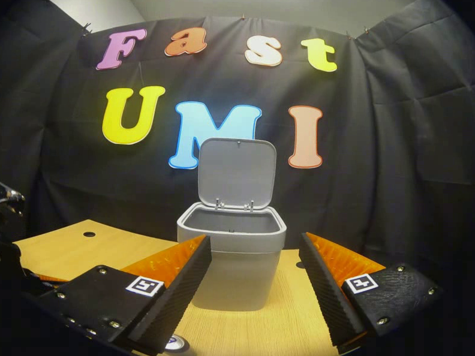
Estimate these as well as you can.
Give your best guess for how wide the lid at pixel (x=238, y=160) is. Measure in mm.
192
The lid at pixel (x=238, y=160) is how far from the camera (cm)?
46.4
